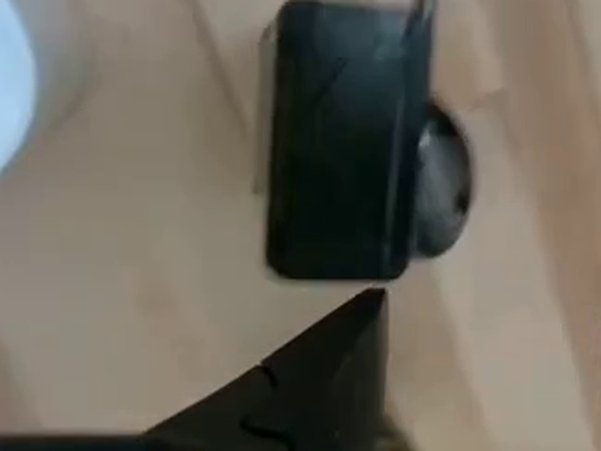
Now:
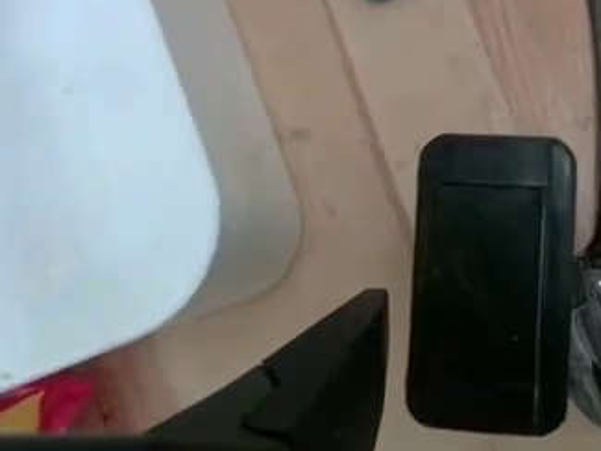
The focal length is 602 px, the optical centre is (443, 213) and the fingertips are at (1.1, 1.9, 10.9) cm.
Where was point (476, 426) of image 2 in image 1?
[331, 275]
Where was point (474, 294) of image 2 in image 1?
[334, 167]
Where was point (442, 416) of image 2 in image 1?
[302, 271]
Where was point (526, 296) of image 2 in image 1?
[380, 169]
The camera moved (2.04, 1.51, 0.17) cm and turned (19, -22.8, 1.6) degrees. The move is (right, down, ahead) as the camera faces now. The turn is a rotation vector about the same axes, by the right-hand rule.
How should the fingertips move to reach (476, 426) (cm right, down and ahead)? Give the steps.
In image 1: (331, 275)
Lens distortion: small
With the camera's turn undone = (331, 275) rotated by (-19, 22.8, -1.6) degrees = (582, 496)
Disparity in x = 582 − 476 = 106 px
Pixels from centre = 582 − 443 = 139 px
Depth = (focal length × move right − pixels from centre × move ahead) ÷ disparity = (602 × 2.04 − 139 × 0.17) ÷ 106 = (1228.08 − 23.63) ÷ 106 = 1204.45 ÷ 106 = 11.4 cm
Right of the camera = (x − centre x) × depth ÷ focal length = (476 − 443) × 11.4 ÷ 602 = 0.6 cm
Down from the camera = (y − centre y) × depth ÷ focal length = (426 − 213) × 11.4 ÷ 602 = 4.0 cm
From the fingertips = (right, down, depth) − fingertips = (0.6, 4.0, 11.4) − (1.1, 1.9, 10.9) = (-0.5, 2.1, 0.5) cm
Between the fingers? no
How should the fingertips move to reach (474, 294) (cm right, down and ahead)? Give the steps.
In image 1: (334, 167)
Lens distortion: small
With the camera's turn undone = (334, 167) rotated by (-19, 22.8, -1.6) degrees = (581, 373)
Disparity in x = 581 − 474 = 107 px
Pixels from centre = 581 − 443 = 138 px
Depth = (focal length × move right − pixels from centre × move ahead) ÷ disparity = (602 × 2.04 − 138 × 0.17) ÷ 107 = (1228.08 − 23.46) ÷ 107 = 1204.62 ÷ 107 = 11.3 cm
Right of the camera = (x − centre x) × depth ÷ focal length = (474 − 443) × 11.3 ÷ 602 = 0.6 cm
Down from the camera = (y − centre y) × depth ÷ focal length = (294 − 213) × 11.3 ÷ 602 = 1.5 cm
From the fingertips = (right, down, depth) − fingertips = (0.6, 1.5, 11.3) − (1.1, 1.9, 10.9) = (-0.5, -0.4, 0.4) cm
Between the fingers? yes
